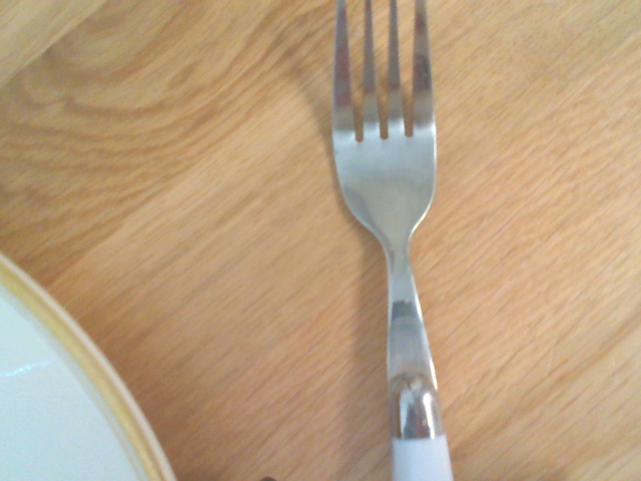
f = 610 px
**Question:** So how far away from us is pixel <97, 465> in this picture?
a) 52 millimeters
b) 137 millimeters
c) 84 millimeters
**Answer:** b)

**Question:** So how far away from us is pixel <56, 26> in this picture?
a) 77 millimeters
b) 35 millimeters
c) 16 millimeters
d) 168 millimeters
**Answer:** d)

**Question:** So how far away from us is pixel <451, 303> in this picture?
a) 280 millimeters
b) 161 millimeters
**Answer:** b)

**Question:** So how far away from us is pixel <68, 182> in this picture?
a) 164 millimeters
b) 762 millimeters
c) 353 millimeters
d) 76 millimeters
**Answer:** a)

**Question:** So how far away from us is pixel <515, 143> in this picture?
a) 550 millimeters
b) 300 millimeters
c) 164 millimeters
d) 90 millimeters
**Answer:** c)

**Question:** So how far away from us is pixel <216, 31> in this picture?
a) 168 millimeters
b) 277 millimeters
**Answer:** a)

